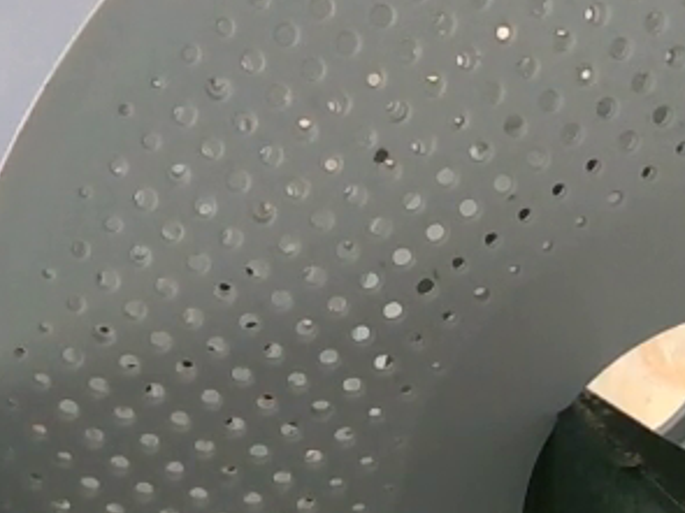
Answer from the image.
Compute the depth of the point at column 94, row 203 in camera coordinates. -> roughly 10.2 centimeters
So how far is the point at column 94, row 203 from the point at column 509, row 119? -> roughly 4.4 centimeters
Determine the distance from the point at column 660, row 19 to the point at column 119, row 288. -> roughly 6.2 centimeters
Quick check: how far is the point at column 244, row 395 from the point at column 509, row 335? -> roughly 3.0 centimeters
